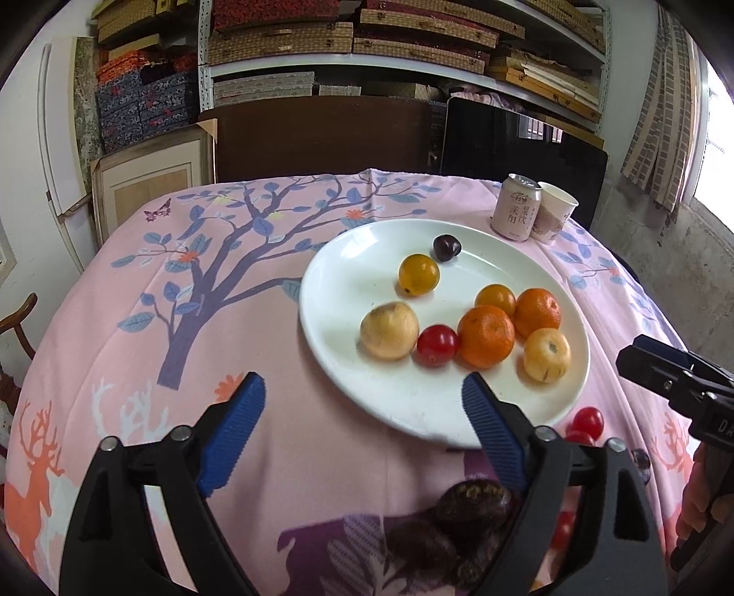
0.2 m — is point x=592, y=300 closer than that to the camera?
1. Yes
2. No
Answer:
2.
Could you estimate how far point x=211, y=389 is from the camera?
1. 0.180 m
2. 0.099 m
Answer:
1.
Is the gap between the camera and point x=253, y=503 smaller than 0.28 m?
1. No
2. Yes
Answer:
2.
